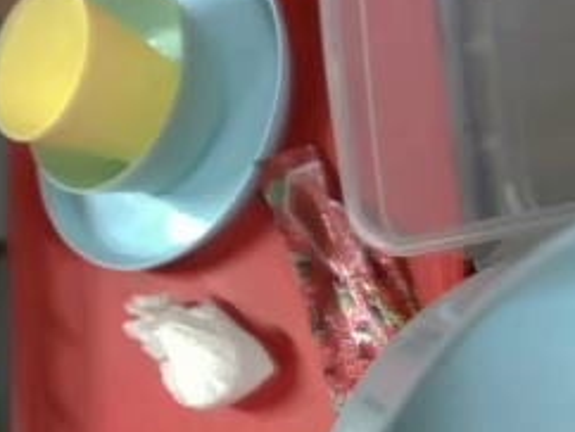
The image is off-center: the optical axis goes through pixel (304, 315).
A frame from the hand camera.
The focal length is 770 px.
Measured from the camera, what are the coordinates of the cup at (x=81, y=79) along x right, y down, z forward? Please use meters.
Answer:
[-0.099, -0.106, 0.344]
